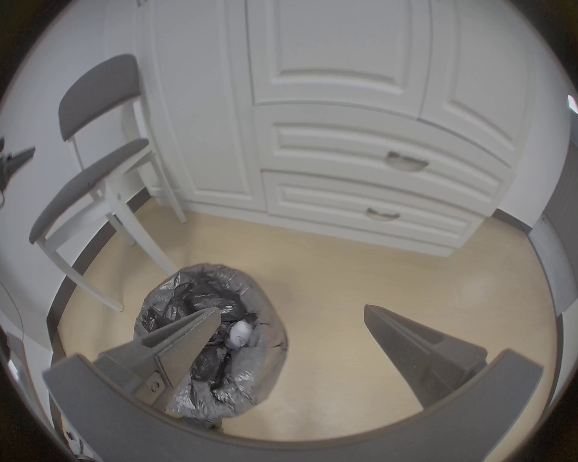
The camera's distance to point 293,352 comes out to 34.5 centimeters.
Point 170,167 sits 55.2 centimeters from the camera.
The distance from the camera to point 258,259 minus the distance to point 179,273 comes out to 31.6 centimeters.
Of point 253,237 and point 411,212, the one with the larger depth is point 253,237.
From where the picture was taken, point 307,227 is about 60.5 centimeters away.
Point 170,167 and point 258,259 are 56.0 centimeters apart.
As the crow flies, point 411,212 to point 253,237 is 57.2 centimeters.
